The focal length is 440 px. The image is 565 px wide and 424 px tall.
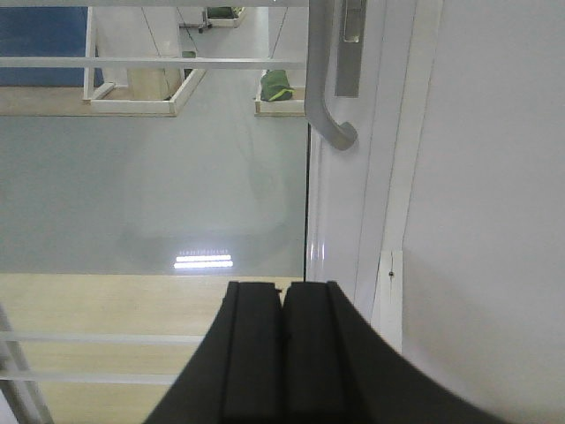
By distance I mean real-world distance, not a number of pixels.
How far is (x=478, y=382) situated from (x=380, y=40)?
629 mm

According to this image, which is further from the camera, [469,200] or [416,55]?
[469,200]

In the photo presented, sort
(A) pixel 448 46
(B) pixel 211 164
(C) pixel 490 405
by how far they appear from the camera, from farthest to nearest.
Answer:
(C) pixel 490 405 > (B) pixel 211 164 > (A) pixel 448 46

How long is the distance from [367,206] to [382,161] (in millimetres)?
69

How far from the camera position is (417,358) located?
751 mm

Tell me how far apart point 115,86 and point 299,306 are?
493mm

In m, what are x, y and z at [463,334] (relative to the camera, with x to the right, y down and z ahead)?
(0.307, 0.224, 0.721)

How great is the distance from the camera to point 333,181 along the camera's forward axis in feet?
1.886

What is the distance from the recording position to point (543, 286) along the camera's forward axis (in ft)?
2.193

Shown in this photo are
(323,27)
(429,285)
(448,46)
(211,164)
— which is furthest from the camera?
(429,285)

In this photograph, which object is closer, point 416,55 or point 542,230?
point 416,55

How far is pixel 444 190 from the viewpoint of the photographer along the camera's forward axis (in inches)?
23.22

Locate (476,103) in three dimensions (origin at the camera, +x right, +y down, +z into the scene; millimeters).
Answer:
(241, -115, 529)

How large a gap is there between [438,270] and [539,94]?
28.1 centimetres

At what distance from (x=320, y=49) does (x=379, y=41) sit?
0.262 feet

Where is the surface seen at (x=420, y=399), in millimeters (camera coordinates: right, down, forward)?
(23, 32, 70)

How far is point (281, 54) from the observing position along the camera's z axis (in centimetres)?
50.1

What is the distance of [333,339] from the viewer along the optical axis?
0.090m

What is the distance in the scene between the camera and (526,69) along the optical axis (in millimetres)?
505

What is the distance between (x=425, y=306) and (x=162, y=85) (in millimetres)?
510

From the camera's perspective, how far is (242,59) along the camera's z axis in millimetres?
501

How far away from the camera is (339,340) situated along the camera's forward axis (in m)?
0.089
